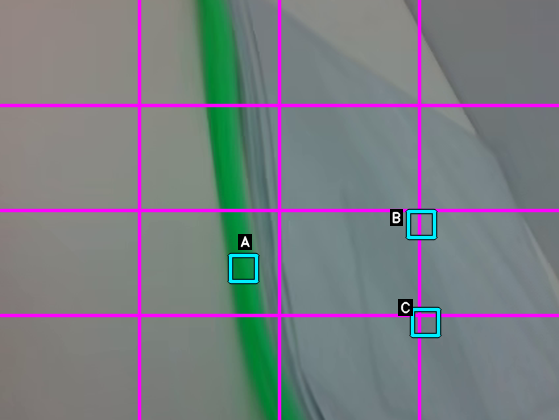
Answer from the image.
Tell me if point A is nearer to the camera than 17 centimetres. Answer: No
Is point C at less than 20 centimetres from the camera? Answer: No
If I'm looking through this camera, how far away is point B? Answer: The camera depth at point B is 36.4 centimetres.
